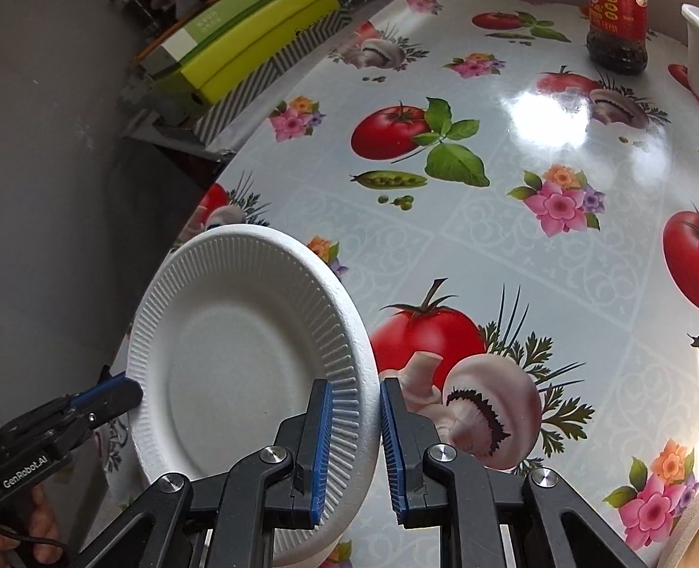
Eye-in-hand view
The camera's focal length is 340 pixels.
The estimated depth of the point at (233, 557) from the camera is 41 mm.
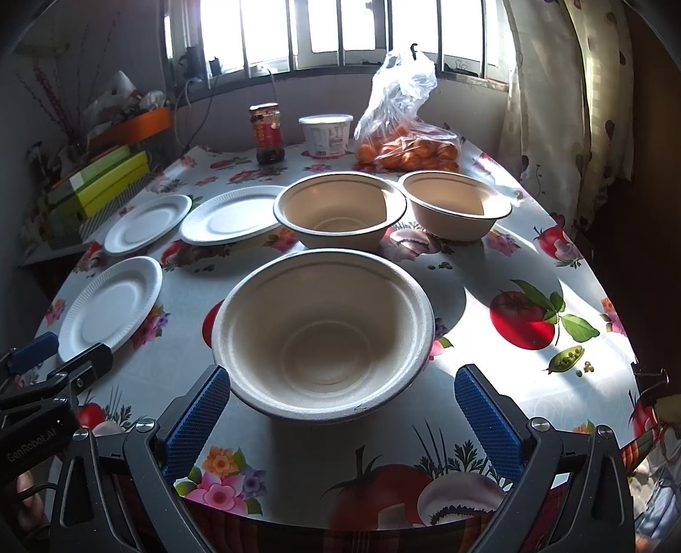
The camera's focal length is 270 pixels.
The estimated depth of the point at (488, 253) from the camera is 266 mm.
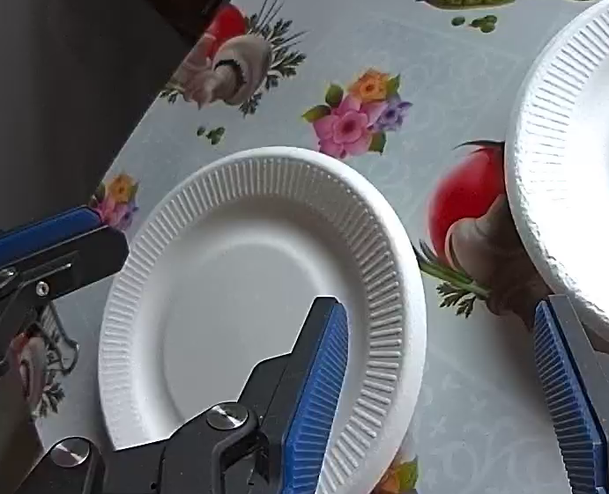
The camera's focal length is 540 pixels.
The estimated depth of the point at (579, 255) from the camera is 158 mm.
